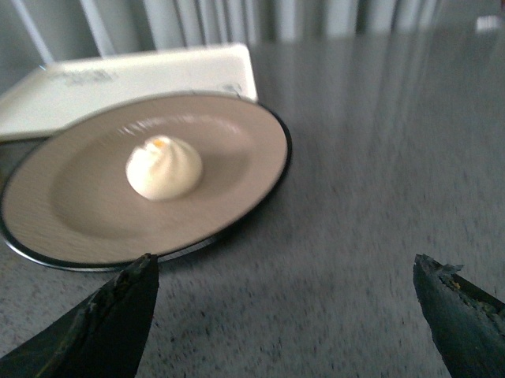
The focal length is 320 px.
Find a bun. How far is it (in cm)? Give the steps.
Position in the image: (164, 167)
Endpoints: (134, 188), (193, 149)
Apparent span = √((193 - 134)² + (188 - 149)²) = 71 px
Physical span ≈ 5.6 cm
Depth = focal length × physical span / apparent span = 320 × 5.6 / 71 = 25.2 cm
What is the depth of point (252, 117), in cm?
29.3
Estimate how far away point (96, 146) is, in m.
0.295
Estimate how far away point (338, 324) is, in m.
0.184
